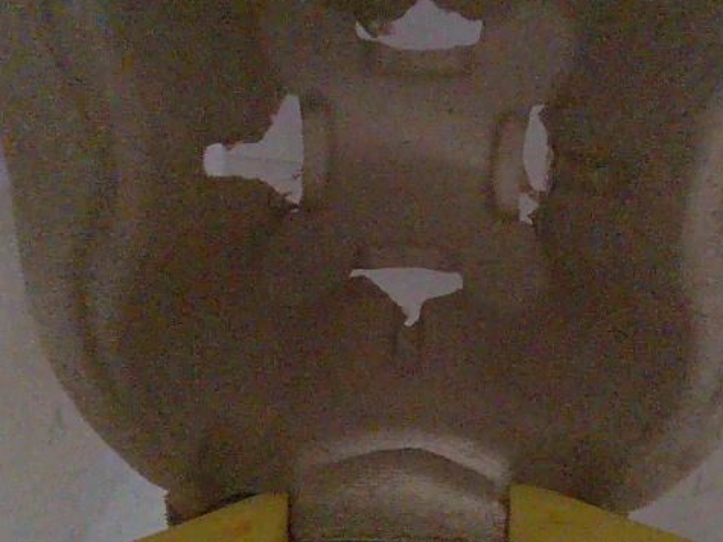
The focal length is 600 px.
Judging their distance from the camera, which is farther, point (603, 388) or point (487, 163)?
point (487, 163)

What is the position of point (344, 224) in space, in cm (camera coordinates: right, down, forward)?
(-0.3, -1.0, 12.6)

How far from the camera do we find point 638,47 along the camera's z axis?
93 mm

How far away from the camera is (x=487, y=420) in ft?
0.312

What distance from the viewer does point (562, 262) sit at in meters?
0.116

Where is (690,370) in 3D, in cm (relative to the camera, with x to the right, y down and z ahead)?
(5.0, 1.5, 8.6)

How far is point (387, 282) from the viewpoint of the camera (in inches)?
4.98

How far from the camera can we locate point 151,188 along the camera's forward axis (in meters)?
0.089

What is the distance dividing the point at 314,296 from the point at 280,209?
19mm

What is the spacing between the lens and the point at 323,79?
118 millimetres

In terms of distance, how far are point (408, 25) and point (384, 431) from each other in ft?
0.258

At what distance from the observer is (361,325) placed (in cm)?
11.4

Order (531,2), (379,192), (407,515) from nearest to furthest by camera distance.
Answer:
(407,515) → (531,2) → (379,192)

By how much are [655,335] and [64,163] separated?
3.52 inches

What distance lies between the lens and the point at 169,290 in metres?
0.099

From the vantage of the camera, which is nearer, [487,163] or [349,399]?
[349,399]

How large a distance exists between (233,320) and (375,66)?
57 millimetres

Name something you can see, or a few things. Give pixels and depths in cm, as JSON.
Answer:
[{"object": "moulded pulp cup carrier", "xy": [390, 233], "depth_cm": 12.7}]
